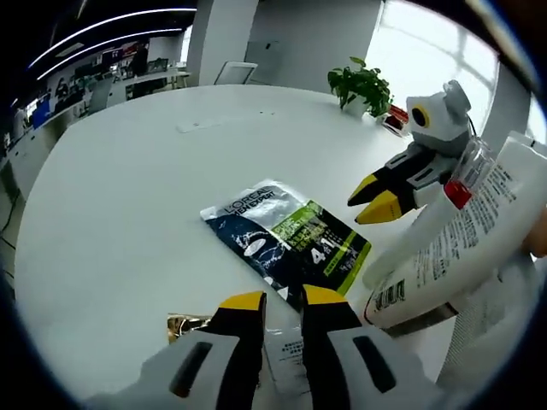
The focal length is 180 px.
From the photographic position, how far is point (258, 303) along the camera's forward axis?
86 millimetres

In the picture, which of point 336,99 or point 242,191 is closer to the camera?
point 242,191

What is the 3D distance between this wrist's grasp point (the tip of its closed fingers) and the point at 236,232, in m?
0.063

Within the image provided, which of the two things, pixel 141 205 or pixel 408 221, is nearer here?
pixel 141 205

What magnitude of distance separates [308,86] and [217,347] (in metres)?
2.924

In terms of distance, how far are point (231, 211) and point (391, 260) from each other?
0.164 metres

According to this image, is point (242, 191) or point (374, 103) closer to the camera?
point (242, 191)

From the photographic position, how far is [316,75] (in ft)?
6.903

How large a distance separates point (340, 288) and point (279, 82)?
10.432ft

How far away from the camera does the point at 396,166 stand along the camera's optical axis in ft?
0.595

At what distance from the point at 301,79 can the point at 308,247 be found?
2.895 meters

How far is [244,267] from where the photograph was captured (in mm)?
148

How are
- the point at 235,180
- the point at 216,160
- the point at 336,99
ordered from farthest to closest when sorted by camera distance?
the point at 336,99
the point at 216,160
the point at 235,180

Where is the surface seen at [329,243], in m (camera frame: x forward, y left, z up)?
(0.182, -0.054, -0.041)

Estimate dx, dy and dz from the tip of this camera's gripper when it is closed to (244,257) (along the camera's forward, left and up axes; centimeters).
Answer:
(2.9, 2.7, 0.4)

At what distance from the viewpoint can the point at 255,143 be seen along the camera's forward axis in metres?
0.317

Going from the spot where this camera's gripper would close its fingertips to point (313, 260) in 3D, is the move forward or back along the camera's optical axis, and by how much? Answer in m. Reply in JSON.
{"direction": "forward", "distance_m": 0.040}

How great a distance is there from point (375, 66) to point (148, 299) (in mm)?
2721

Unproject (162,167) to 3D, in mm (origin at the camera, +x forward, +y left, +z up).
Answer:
(219, 166, 53)

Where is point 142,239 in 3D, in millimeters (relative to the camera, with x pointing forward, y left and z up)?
(139, 134, -35)

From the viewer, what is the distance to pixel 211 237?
0.163m

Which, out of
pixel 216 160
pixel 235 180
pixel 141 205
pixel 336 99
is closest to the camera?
pixel 141 205

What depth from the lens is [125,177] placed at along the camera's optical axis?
0.189m

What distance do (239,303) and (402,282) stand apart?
9.5 cm

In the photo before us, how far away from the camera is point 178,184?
202 millimetres

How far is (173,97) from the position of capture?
51.6 cm

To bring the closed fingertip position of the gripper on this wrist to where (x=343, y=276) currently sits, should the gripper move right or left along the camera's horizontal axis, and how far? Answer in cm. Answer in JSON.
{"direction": "right", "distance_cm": 6.6}
